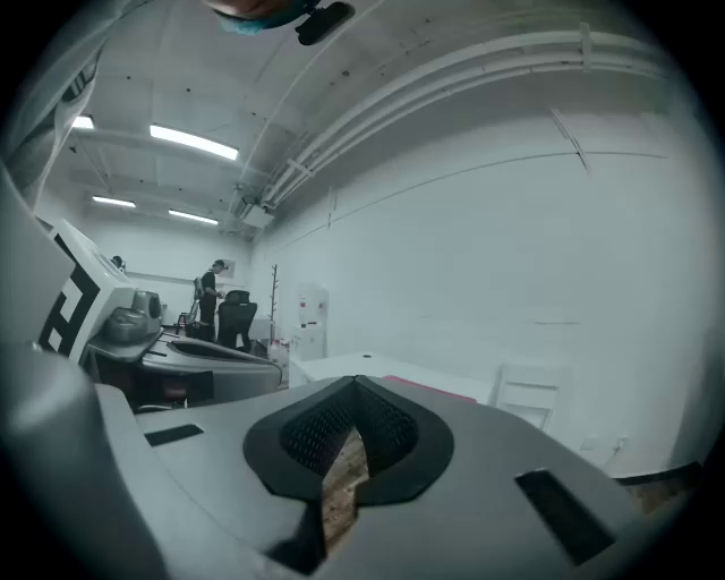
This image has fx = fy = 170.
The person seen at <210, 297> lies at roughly eight feet from the camera.
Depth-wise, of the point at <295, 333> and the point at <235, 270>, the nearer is the point at <295, 333>.
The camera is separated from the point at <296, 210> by nine feet.
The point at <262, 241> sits thirteen feet from the camera.
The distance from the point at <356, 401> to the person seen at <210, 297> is twelve feet.
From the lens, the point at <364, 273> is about five feet away.
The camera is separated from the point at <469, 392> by two feet.
